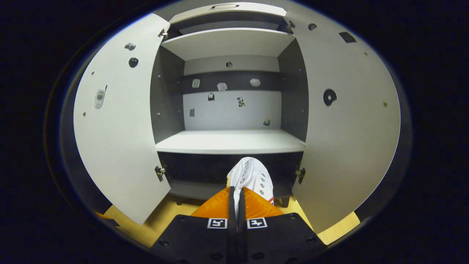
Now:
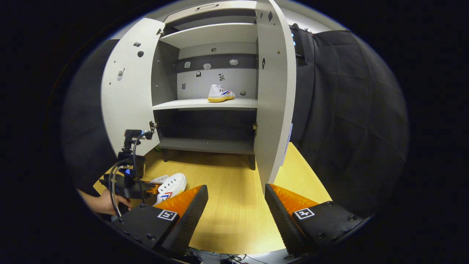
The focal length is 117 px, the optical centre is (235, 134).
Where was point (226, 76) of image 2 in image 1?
[247, 101]
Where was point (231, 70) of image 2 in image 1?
[252, 92]
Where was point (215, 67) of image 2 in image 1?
[233, 88]
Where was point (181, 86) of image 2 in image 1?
[189, 113]
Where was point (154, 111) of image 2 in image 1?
[159, 153]
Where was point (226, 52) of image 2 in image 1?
[245, 69]
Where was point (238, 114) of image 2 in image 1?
hidden
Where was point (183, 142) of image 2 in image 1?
[203, 190]
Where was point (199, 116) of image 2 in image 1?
hidden
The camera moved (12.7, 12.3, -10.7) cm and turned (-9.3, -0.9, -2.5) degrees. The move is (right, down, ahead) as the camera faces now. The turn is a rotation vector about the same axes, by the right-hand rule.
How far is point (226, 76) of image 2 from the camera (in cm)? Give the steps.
Match in image 1: (247, 101)
Lens distortion: too large to triangulate
Depth ≈ 60.6 cm
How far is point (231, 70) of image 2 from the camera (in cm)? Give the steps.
Match in image 1: (252, 92)
Lens distortion: too large to triangulate
Depth ≈ 58.6 cm
